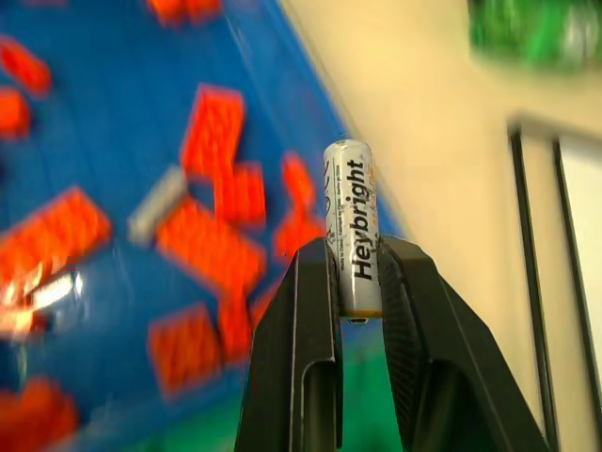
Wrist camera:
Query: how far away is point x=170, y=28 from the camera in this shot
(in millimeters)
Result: It's about 289 millimeters away.
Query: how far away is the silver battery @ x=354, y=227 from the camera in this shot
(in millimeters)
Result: It's about 97 millimeters away.
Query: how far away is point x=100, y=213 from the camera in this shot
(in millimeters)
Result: It's about 220 millimeters away.
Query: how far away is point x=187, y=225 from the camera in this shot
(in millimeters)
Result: It's about 223 millimeters away.
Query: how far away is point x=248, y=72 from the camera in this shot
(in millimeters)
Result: It's about 284 millimeters away.
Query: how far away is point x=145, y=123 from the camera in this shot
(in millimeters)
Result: It's about 252 millimeters away.
